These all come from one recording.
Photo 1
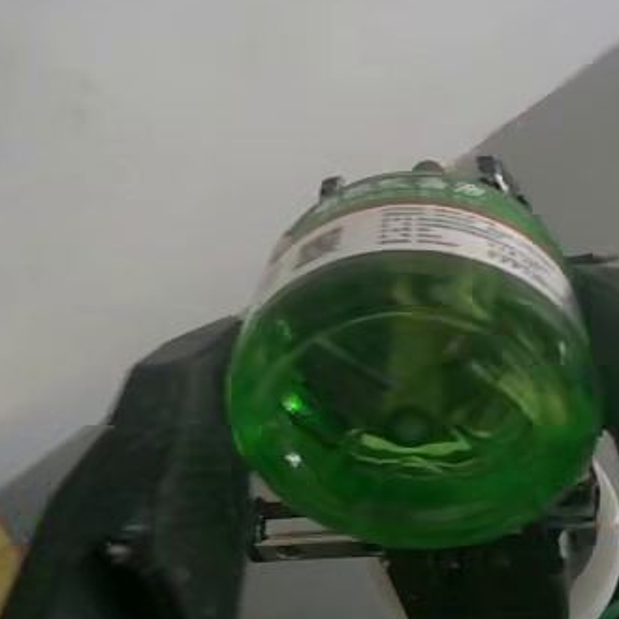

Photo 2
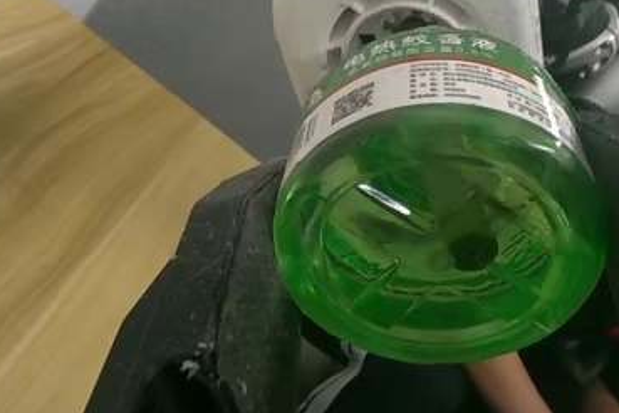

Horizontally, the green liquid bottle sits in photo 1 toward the right.
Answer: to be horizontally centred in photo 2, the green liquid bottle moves left.
